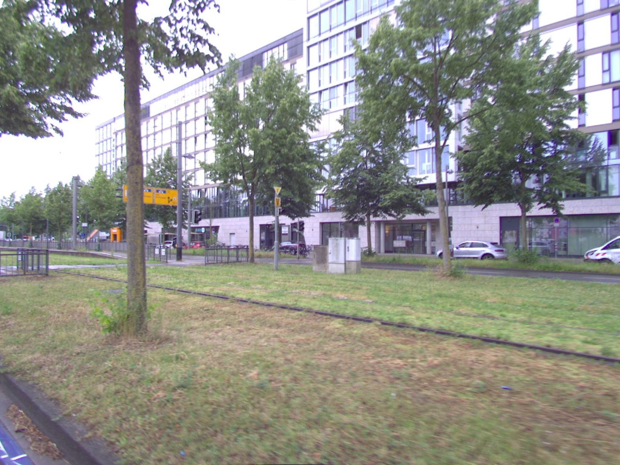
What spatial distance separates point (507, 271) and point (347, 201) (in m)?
11.1

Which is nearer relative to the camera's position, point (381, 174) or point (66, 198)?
point (381, 174)

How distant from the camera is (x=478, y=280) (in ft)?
42.1

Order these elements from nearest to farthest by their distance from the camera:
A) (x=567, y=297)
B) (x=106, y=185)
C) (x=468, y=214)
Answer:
(x=567, y=297), (x=106, y=185), (x=468, y=214)

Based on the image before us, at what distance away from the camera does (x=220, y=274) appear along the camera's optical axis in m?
14.8

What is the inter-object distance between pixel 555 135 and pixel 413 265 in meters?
11.1

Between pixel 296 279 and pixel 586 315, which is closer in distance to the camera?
pixel 586 315

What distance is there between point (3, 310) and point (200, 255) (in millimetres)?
34310

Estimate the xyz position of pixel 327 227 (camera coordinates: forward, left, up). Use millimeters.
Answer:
(50416, -2213, 603)

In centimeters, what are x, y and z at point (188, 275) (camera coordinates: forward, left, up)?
(1393, 441, -153)

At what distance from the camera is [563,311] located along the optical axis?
7.15m

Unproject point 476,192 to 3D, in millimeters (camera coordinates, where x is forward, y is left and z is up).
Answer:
(24951, -10495, 2507)

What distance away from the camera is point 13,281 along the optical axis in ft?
38.9

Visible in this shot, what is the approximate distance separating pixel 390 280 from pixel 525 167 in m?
13.4

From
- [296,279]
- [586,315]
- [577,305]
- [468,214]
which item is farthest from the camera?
[468,214]

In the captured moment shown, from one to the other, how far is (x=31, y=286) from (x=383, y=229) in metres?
37.0

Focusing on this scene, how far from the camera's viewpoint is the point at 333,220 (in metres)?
47.3

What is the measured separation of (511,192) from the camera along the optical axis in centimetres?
2325

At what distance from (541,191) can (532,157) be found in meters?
2.61

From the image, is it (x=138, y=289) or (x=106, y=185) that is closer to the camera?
(x=138, y=289)

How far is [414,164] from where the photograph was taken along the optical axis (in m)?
38.5

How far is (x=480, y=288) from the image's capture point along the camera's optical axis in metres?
11.1

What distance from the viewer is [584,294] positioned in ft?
32.0
